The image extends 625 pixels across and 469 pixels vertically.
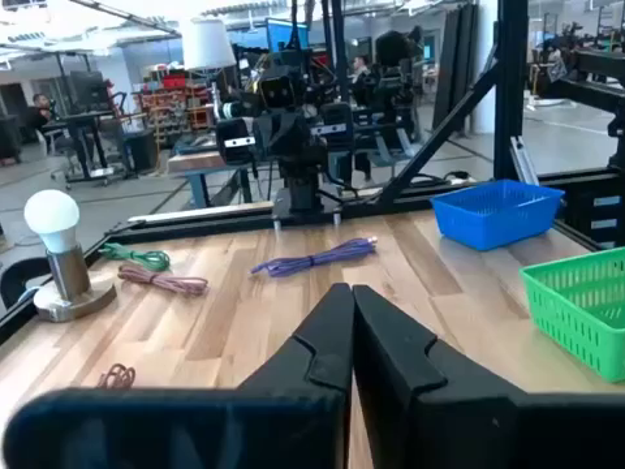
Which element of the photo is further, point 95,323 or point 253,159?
point 253,159

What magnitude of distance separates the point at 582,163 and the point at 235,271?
11.476 ft

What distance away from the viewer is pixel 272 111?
57.6cm

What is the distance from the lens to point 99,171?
457.9cm

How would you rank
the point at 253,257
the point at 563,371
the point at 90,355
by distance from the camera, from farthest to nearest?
the point at 253,257
the point at 90,355
the point at 563,371

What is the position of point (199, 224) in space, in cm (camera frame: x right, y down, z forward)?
(-21.2, -1.8, 79.5)

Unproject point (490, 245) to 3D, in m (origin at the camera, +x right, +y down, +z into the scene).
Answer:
(0.239, 0.015, 0.566)

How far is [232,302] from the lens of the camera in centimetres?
52.1

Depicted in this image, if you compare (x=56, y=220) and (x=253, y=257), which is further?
(x=253, y=257)

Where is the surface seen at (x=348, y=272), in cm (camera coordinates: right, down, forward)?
(4.7, 5.1, 56.0)

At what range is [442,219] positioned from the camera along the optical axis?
0.625 m

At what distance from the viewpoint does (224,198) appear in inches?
83.75

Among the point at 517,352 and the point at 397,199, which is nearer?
the point at 517,352

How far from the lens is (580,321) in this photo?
0.328m

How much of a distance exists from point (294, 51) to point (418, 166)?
283 millimetres

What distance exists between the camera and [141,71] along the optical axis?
445.7cm

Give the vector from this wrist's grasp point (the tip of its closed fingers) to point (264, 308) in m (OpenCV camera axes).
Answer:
(-0.067, 0.067, 0.391)

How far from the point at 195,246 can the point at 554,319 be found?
1.808 feet

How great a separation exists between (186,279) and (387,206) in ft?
1.239

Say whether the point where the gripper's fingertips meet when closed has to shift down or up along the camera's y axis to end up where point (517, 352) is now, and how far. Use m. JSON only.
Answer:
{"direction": "down", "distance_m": 0.084}

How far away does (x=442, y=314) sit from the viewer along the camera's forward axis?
1.439 feet

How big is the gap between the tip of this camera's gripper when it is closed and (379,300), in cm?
1.6

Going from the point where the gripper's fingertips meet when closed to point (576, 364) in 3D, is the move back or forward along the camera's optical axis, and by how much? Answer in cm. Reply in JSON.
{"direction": "forward", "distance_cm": 23.6}

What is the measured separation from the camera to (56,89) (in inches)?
174.91

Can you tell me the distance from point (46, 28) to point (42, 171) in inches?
58.10

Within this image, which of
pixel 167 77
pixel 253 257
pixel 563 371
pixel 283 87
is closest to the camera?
pixel 563 371

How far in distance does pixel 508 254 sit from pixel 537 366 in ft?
0.755
